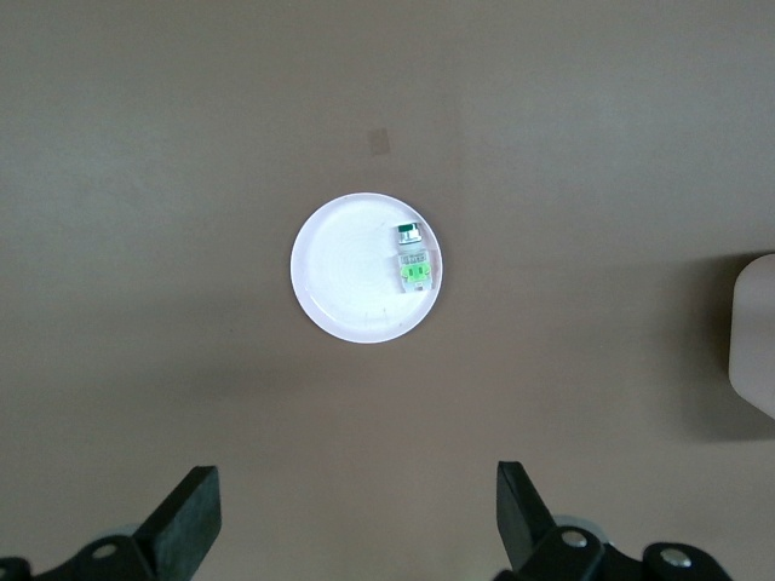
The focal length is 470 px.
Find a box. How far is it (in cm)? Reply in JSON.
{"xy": [753, 333], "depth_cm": 54.9}
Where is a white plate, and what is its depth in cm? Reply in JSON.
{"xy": [345, 272], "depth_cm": 58.8}
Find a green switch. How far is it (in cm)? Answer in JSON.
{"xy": [411, 260], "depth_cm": 56.0}
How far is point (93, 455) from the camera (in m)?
0.63
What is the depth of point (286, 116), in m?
0.56
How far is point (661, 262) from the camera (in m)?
0.59
